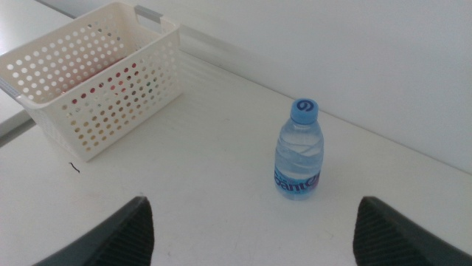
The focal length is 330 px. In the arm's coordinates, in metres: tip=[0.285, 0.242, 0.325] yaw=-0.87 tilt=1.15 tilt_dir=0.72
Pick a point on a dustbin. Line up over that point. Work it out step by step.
Dustbin: pixel (96, 81)
Spot straight below the gripper: below the picture
Offset right in the picture ≈ -0.213 m
Offset up in the picture ≈ 0.330 m
Picture right, in the arm's axes = (cos(yaw), sin(yaw)) = (cos(-0.87), sin(-0.87)) = (0.645, -0.764)
Picture up, in the arm's axes = (-sin(yaw), cos(yaw)) = (0.764, 0.645)
Move = offset right × picture right + offset up × picture up = -0.213 × (0.645, -0.764) + 0.330 × (0.764, 0.645) = (0.115, 0.376) m
Target = tip + move = (0.285, 0.242) + (0.115, 0.376) = (0.400, 0.618) m
Length of the move = √(0.115² + 0.376²) = 0.393 m
Lined up before moving (within 0.02 m)? 0.393 ≥ 0.02, so no
